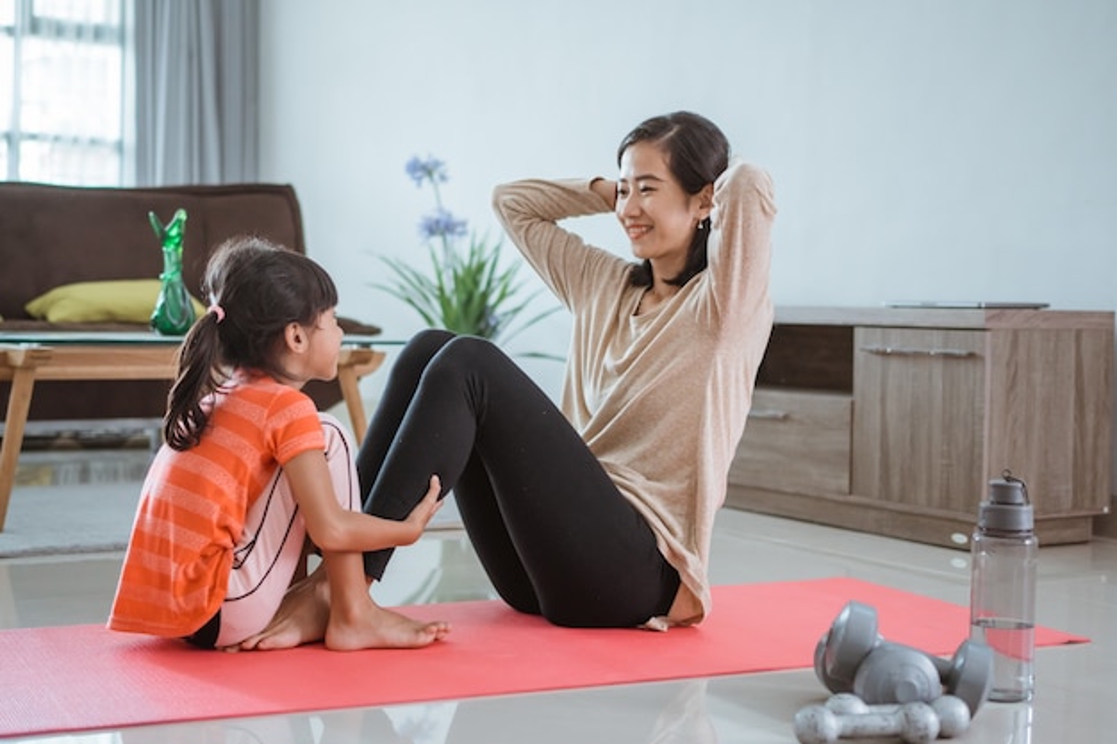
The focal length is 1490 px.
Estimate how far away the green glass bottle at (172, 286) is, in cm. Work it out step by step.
Edges: (178, 208), (180, 336)
Real size ≈ 33.3 cm
Apparent size = √((180 − 178)² + (336 − 208)²) = 128 px
Depth = focal length × real size / apparent size = 1490 × 33.3 / 128 = 387.6 cm
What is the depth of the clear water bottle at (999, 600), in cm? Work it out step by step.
Edges: (1007, 470), (999, 702)
Real size ≈ 28.7 cm
Apparent size = √((1007 − 999)² + (702 − 470)²) = 232 px
Depth = focal length × real size / apparent size = 1490 × 28.7 / 232 = 184.3 cm
